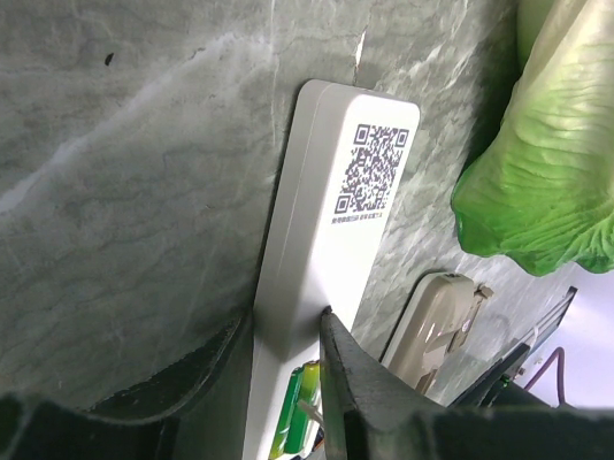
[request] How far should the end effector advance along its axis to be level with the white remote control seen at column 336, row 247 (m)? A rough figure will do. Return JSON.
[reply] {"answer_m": 0.01}
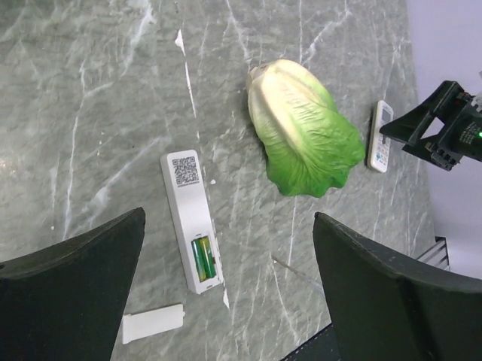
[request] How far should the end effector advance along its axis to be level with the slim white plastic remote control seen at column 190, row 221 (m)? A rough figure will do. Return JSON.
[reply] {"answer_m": 0.08}
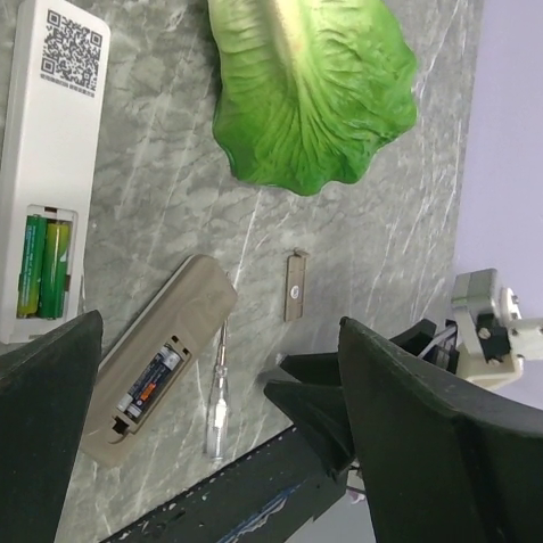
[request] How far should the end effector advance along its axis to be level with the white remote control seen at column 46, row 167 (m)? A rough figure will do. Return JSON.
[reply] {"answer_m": 0.07}
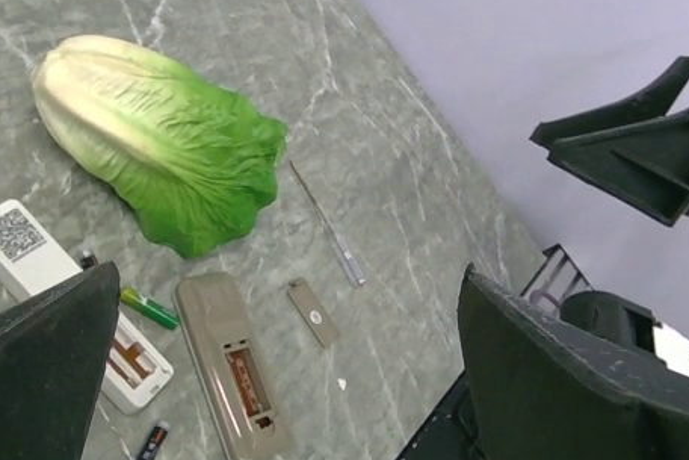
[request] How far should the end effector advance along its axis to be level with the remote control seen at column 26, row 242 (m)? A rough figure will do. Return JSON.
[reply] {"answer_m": 0.13}
